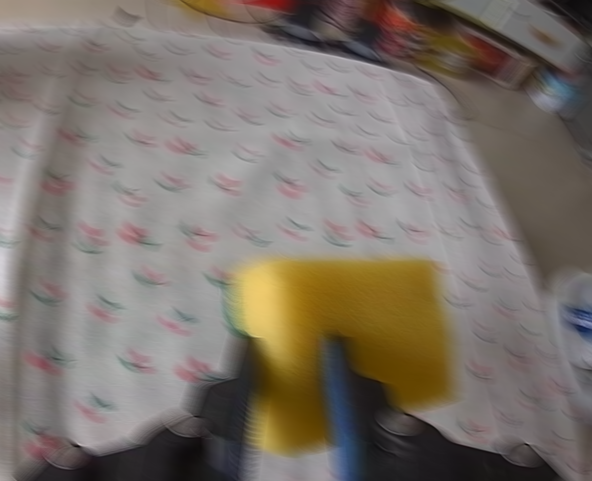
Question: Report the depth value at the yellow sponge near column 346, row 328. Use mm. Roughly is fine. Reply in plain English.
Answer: I'd estimate 121 mm.

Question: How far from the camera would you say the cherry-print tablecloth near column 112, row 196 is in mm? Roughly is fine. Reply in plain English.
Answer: It's about 227 mm away.

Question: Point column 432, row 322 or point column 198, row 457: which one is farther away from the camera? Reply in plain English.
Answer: That's point column 432, row 322.

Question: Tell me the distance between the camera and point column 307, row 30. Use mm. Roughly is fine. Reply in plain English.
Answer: Looks like 843 mm.

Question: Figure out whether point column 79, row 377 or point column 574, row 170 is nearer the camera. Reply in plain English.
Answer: Point column 79, row 377 is closer to the camera.

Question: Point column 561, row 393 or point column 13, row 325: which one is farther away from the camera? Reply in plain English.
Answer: It's point column 561, row 393.

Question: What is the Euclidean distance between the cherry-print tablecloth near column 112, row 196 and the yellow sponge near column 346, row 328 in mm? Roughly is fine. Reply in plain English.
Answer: 175 mm

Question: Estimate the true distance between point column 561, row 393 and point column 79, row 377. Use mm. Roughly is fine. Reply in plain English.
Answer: I'd say 354 mm.

